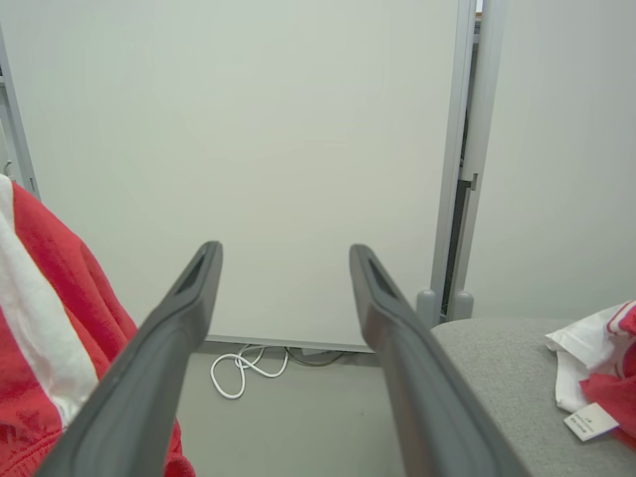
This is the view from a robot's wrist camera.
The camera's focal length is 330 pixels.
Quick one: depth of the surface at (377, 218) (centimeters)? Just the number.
70.9
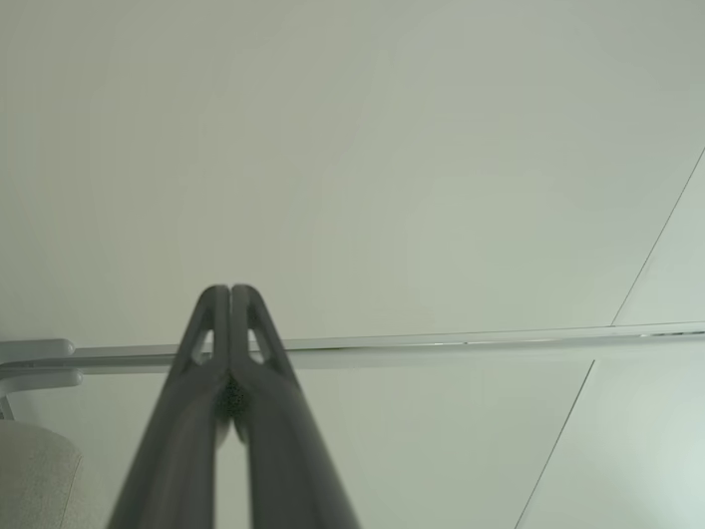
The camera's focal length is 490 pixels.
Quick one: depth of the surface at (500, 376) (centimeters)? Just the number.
104.3
